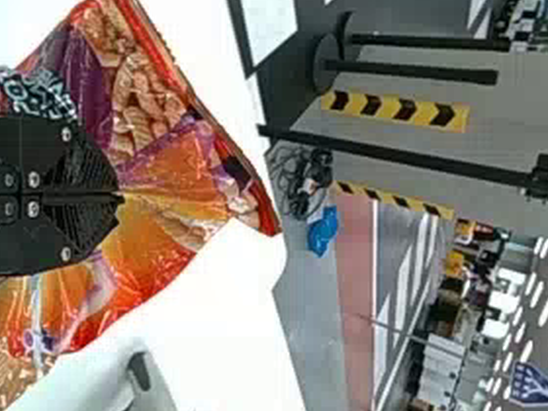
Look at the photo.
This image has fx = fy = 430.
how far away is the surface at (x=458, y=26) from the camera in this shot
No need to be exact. 550 centimeters
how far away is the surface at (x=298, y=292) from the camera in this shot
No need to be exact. 299 centimeters
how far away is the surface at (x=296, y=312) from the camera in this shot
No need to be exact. 306 centimeters
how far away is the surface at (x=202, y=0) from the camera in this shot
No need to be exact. 43 centimeters
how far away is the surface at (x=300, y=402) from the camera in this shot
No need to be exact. 124 centimeters
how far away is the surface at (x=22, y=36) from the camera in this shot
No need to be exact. 29 centimeters
